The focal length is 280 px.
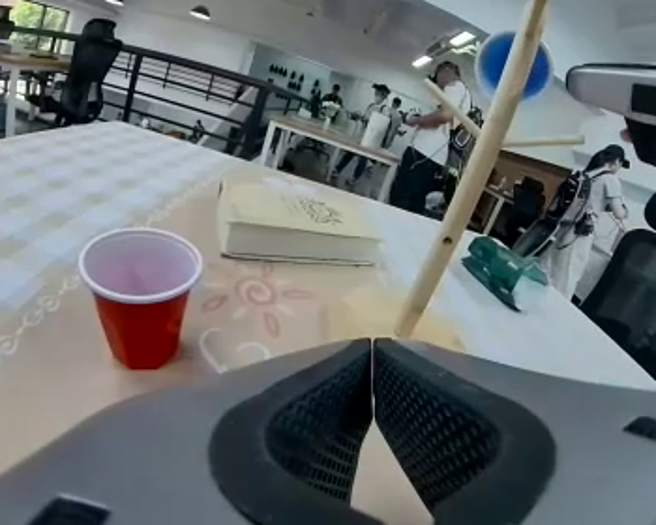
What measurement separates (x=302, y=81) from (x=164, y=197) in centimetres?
478.3

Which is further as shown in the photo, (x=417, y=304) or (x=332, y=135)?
(x=332, y=135)

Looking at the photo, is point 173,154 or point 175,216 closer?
point 175,216

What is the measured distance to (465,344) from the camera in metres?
0.318

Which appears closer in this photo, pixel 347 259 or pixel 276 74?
pixel 347 259

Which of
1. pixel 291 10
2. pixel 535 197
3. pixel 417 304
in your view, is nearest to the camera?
pixel 417 304

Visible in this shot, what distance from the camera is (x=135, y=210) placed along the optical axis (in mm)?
342

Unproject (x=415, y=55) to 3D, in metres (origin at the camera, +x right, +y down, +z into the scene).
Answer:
(1.439, -3.521, 3.872)

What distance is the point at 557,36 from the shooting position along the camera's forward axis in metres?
1.757

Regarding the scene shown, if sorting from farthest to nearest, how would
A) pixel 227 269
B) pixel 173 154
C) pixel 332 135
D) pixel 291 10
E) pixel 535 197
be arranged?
pixel 291 10 > pixel 535 197 > pixel 332 135 > pixel 173 154 > pixel 227 269

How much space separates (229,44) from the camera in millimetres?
3610

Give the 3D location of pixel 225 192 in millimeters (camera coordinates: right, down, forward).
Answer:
(-143, -93, 378)

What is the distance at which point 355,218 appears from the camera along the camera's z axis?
1.477 ft

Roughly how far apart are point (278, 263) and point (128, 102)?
120.99 inches

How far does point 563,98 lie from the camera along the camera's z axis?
9.027ft

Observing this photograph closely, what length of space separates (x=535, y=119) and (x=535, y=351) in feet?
15.307

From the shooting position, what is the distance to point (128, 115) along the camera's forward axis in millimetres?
2304

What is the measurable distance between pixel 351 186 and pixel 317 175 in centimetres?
48.5

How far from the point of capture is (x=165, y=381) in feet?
0.610

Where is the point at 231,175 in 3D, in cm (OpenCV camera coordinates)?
(-21.1, -18.0, 58.2)

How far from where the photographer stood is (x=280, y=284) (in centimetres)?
32.4

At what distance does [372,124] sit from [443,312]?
240.1cm

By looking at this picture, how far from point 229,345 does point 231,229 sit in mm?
137
